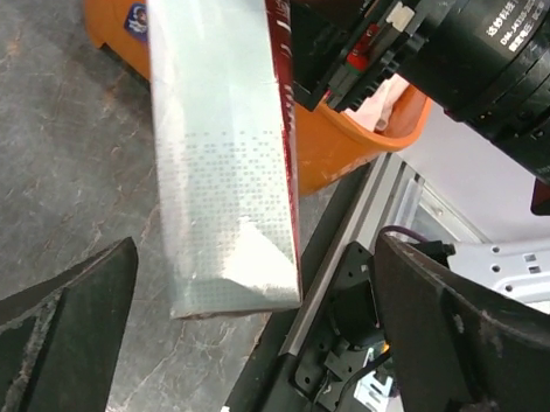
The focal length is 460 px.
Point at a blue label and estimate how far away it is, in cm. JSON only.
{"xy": [134, 23], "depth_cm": 43.8}
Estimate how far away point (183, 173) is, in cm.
13.3
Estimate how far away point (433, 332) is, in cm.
10.1
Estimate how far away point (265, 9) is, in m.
0.148
